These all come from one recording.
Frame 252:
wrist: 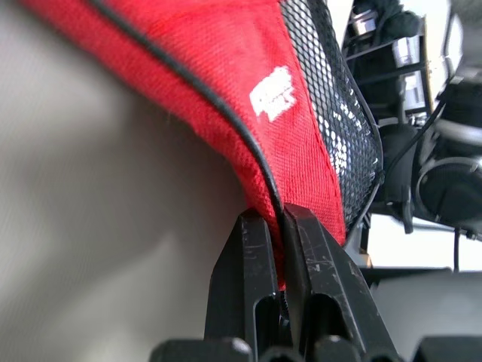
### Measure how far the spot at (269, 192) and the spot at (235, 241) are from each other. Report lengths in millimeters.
17 mm

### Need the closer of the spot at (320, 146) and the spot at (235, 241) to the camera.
the spot at (235, 241)

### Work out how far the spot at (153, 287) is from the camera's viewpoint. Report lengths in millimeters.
105 mm

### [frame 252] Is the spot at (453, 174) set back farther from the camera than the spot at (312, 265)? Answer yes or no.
yes

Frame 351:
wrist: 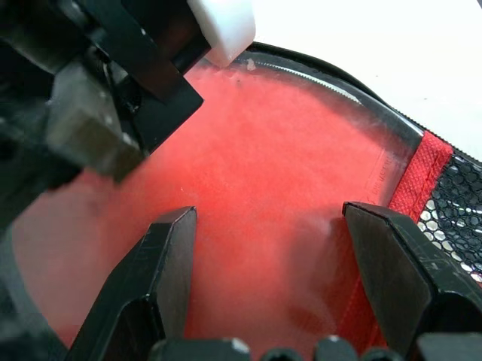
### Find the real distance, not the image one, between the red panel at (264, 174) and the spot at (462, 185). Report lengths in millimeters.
70 mm

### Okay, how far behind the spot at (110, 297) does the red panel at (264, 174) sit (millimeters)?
58 mm

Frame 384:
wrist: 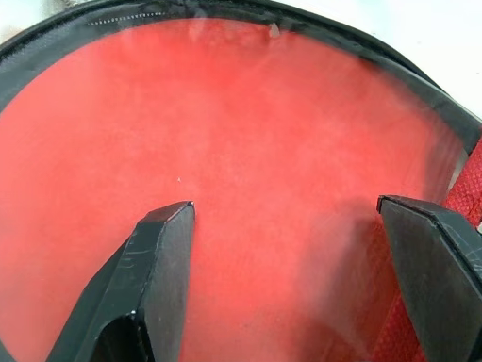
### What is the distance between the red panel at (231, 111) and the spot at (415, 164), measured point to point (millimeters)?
64 mm

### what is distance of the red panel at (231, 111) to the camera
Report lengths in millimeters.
130 mm

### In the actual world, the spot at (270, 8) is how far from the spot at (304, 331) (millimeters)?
122 mm

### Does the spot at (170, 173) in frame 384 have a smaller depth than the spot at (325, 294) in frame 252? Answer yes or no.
no

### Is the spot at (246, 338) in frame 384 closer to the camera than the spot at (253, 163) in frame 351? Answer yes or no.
yes

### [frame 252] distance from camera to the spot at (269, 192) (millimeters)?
82 mm

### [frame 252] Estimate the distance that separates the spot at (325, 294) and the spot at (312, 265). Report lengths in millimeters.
8 mm

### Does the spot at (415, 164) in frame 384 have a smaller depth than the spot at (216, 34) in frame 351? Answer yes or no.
no

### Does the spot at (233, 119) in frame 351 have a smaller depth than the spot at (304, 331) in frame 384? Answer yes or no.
no

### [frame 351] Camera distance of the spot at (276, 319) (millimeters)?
95 mm

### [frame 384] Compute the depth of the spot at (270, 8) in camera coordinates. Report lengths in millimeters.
149 mm

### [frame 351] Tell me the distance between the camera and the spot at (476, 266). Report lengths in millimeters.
94 mm

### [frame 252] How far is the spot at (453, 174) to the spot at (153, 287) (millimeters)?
263 mm

